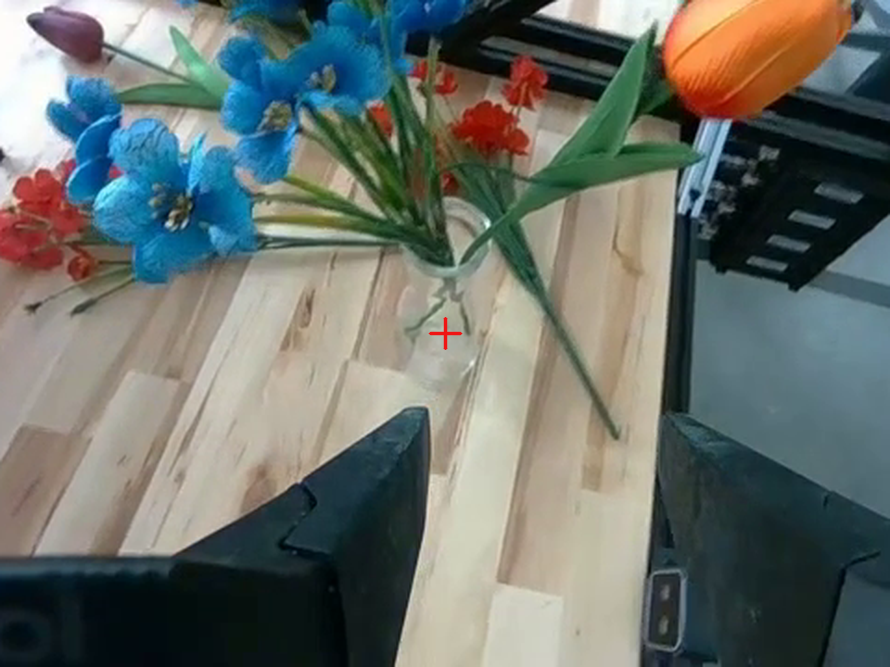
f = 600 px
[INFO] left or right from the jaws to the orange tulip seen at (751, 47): Right
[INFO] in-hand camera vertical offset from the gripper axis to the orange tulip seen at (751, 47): Up by 7.4 cm
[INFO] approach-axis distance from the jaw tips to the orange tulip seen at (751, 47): 7.7 cm
